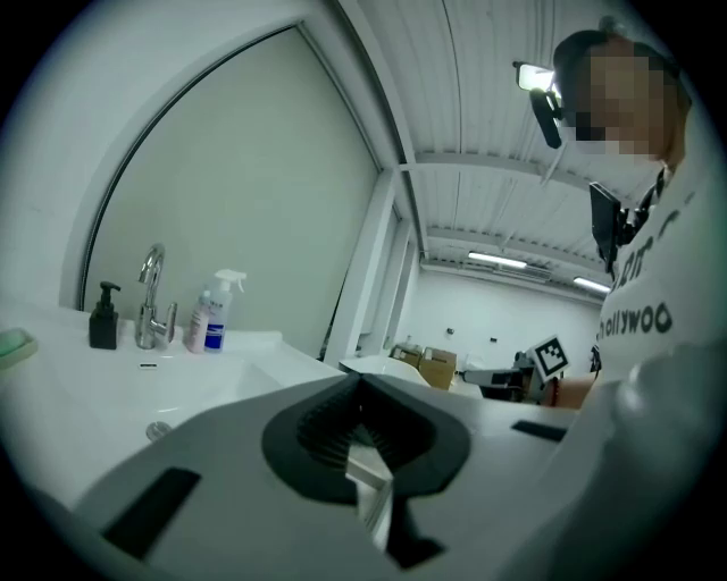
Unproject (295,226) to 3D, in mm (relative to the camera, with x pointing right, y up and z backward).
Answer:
(-377, 375, -921)

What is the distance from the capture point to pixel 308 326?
4.058ft

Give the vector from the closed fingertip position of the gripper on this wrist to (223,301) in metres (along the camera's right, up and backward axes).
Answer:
(-0.393, 0.024, -0.293)

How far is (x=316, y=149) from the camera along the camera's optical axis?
874 mm

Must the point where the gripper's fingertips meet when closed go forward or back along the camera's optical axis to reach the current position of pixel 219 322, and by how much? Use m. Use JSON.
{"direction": "forward", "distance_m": 0.287}

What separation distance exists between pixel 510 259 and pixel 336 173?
10.767ft

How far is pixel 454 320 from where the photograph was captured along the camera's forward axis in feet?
11.95

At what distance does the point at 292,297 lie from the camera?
103.2cm

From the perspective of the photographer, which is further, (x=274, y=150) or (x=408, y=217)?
(x=408, y=217)

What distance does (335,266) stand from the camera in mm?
1385

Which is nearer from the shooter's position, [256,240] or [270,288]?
[256,240]

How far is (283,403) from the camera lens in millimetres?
65

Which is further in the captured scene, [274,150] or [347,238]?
[347,238]

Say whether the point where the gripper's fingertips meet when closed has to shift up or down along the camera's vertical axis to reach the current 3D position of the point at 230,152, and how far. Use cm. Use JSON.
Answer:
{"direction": "up", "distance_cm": 62.0}

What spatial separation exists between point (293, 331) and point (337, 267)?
630mm

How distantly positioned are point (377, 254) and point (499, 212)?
2117 mm

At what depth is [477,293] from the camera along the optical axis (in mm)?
3589

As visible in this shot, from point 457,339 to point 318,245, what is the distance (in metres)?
3.74

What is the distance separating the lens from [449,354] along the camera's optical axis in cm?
253.1

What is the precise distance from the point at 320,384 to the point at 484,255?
3.60m

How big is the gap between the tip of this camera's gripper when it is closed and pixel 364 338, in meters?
2.32

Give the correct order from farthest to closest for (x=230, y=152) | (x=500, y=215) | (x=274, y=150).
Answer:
(x=500, y=215) > (x=274, y=150) > (x=230, y=152)

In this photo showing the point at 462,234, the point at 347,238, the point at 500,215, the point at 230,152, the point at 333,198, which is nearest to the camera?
the point at 230,152

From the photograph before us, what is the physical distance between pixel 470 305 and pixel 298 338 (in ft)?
12.67

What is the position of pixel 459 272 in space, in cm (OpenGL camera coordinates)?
(230.9, 42.5, -368.9)

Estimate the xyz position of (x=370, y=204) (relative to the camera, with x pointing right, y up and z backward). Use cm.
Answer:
(10.1, 88.9, -165.1)

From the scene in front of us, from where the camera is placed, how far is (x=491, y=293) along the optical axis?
3473 millimetres
